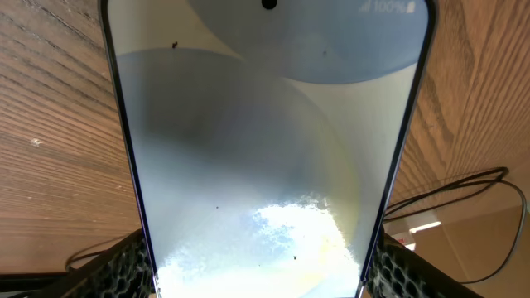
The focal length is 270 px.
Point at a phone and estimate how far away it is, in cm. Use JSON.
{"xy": [267, 85], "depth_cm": 6.6}
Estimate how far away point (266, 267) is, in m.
0.091
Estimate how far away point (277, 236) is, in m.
0.085
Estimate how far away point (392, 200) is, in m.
0.370
